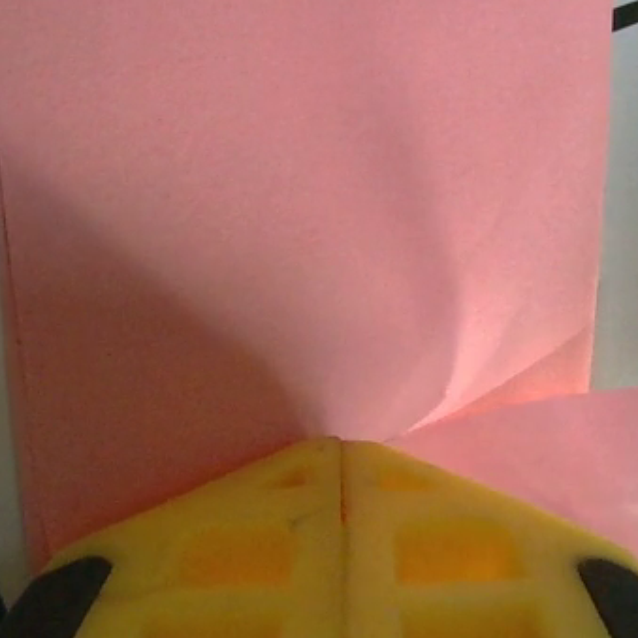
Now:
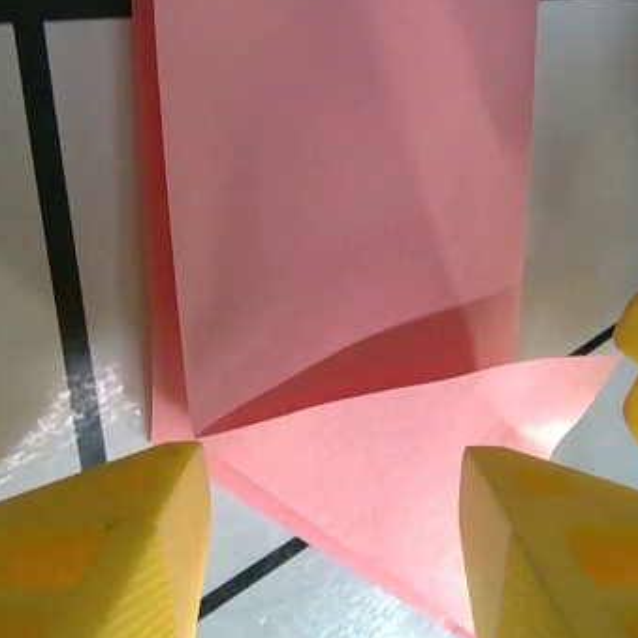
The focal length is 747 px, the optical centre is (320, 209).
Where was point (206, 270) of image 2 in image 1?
hidden
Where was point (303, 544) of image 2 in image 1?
out of view
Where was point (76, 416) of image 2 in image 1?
out of view
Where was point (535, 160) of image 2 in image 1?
[626, 230]
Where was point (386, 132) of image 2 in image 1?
[433, 268]
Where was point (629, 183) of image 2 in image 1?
out of view
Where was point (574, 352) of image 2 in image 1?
out of view
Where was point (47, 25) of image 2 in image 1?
out of view
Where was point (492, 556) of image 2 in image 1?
on the gripper
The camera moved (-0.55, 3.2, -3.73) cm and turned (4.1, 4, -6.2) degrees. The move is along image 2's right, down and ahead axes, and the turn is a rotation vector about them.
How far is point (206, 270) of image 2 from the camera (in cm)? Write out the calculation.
Match in image 1: hidden, so can't triangulate
Estimated depth: about 11.8 cm
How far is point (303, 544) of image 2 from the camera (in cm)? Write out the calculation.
Match in image 1: out of view, so can't triangulate
Estimated depth: about 14.3 cm
